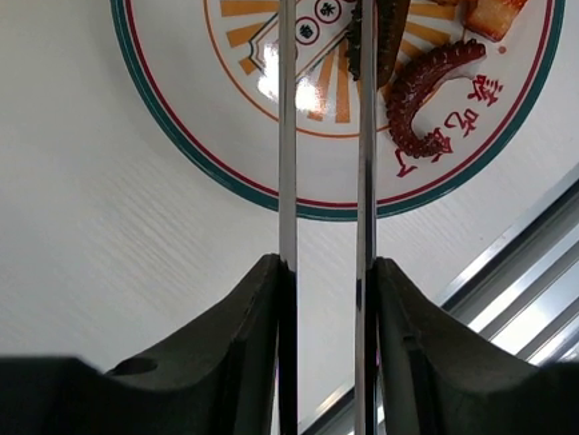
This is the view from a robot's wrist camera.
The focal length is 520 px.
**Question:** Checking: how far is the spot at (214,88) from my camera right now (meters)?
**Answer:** 0.239 m

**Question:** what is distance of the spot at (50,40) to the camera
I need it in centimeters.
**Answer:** 23.3 cm

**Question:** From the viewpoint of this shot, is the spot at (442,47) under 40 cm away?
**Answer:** Yes

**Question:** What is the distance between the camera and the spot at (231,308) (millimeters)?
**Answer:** 104 mm

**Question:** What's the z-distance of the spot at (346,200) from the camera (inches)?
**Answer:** 9.8 in

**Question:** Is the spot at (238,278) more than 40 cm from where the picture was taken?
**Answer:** No

